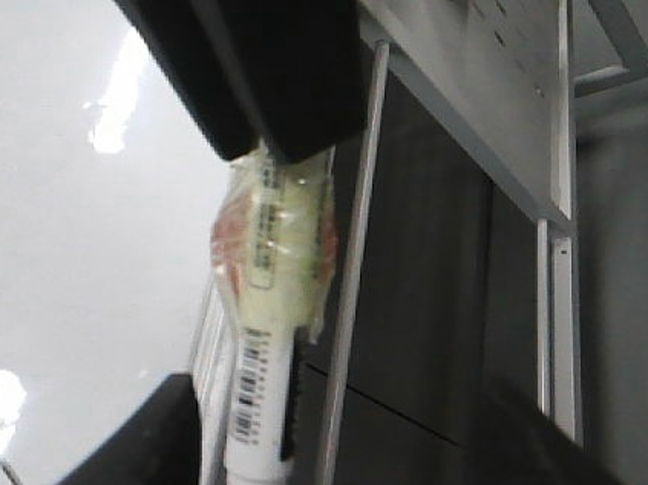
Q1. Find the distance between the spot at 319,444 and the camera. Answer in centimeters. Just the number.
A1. 38.1

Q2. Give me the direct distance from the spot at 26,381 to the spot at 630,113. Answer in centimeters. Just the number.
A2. 118.9

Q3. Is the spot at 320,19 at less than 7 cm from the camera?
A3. No

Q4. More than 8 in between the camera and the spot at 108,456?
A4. No

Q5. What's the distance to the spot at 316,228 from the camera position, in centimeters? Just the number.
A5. 15.8

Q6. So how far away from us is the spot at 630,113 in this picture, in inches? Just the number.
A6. 49.2

